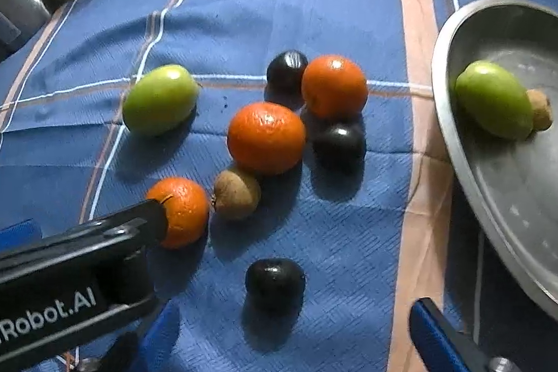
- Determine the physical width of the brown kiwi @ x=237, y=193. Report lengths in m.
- approximately 0.024 m
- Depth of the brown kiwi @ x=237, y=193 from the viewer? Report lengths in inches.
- approximately 5.8 in
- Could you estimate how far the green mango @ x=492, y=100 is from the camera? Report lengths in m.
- approximately 0.133 m
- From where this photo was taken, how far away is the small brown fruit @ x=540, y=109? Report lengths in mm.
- approximately 135 mm
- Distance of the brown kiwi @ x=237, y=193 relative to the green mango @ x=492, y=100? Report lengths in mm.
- approximately 143 mm
